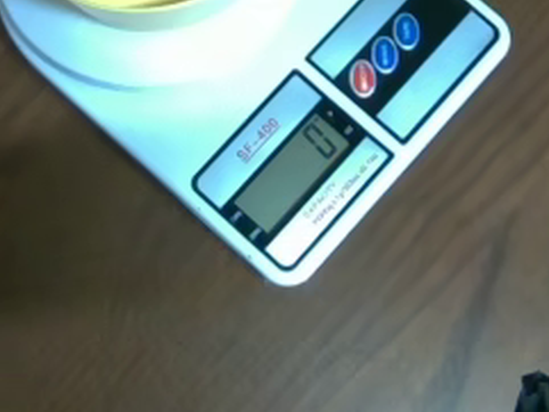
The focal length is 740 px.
Q1. Where along the depth axis is the spot at pixel (504, 71), counting from the camera? In metres, please.
A1. 0.343

Q2. Determine whether the spot at pixel (133, 146) is positioned at a distance of less than 0.2 metres from the camera. Reply YES or NO.
A2. NO

Q3. how far apart the spot at pixel (42, 155) and the spot at pixel (331, 124)
In metres, please.
A3. 0.130

